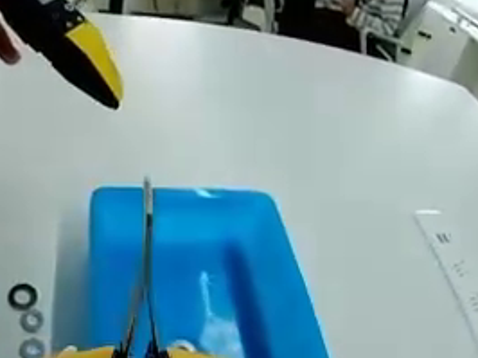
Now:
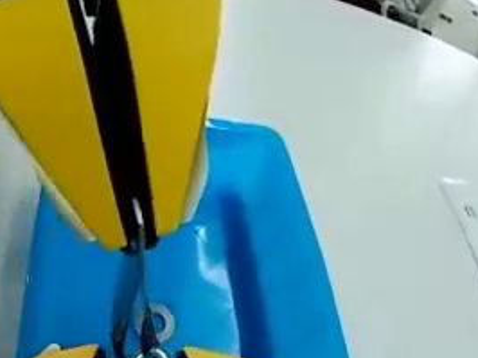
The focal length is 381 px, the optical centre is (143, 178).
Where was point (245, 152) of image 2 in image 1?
[242, 212]
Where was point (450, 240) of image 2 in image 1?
[422, 265]
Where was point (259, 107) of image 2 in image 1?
[251, 163]
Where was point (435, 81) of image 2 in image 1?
[411, 115]
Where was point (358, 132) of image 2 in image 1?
[338, 177]
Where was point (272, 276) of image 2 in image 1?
[269, 310]
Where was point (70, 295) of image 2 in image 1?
[110, 337]
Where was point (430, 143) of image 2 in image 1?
[404, 178]
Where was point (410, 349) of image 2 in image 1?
out of view
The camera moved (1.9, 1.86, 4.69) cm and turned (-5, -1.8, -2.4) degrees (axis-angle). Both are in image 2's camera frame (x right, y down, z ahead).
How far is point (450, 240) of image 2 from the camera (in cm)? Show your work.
Match in image 1: (422, 265)
Lens distortion: too large to triangulate
Estimated depth ≈ 23.5 cm
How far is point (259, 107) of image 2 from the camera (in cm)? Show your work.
Match in image 1: (251, 163)
Lens distortion: too large to triangulate
Estimated depth ≈ 30.7 cm
